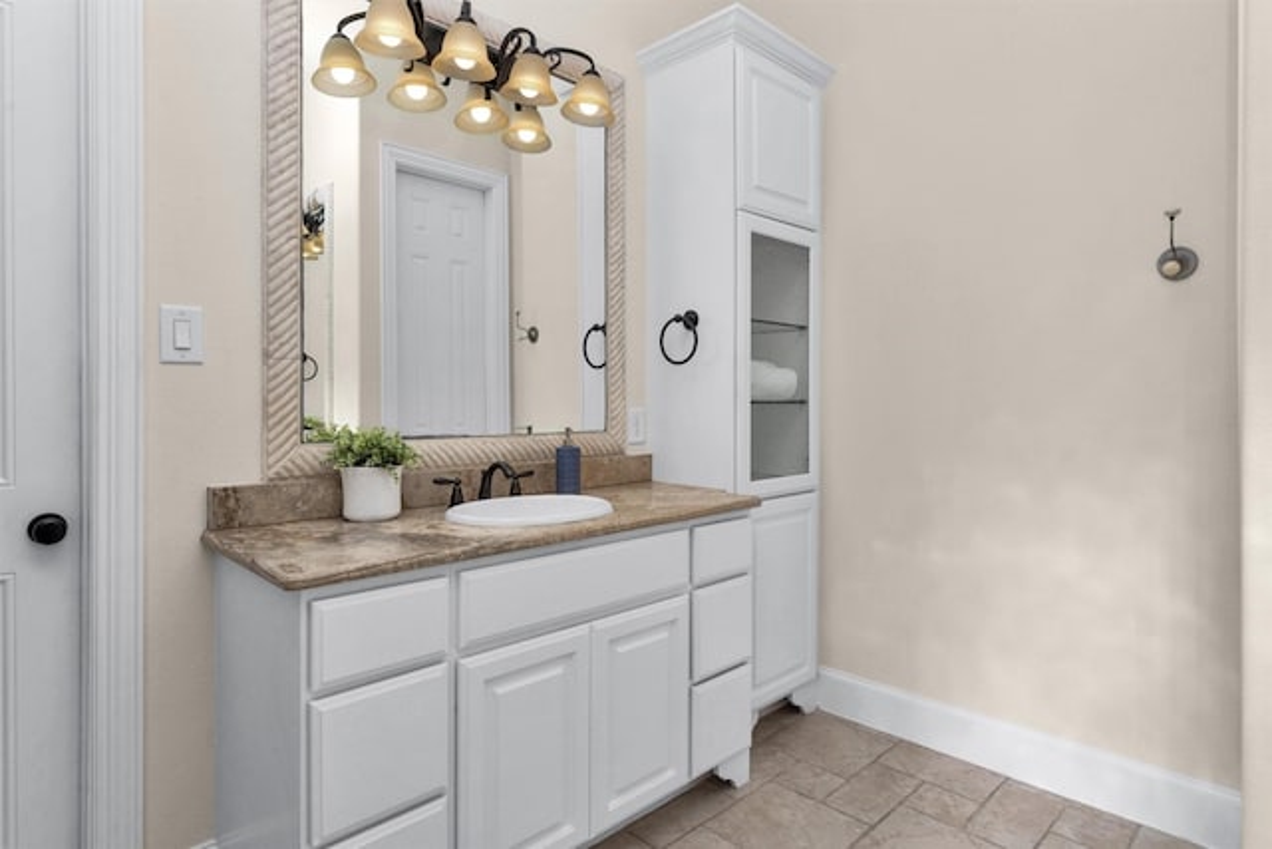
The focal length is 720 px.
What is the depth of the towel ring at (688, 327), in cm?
233.4
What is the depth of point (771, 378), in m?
2.428
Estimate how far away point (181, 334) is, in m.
1.530
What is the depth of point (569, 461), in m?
2.113
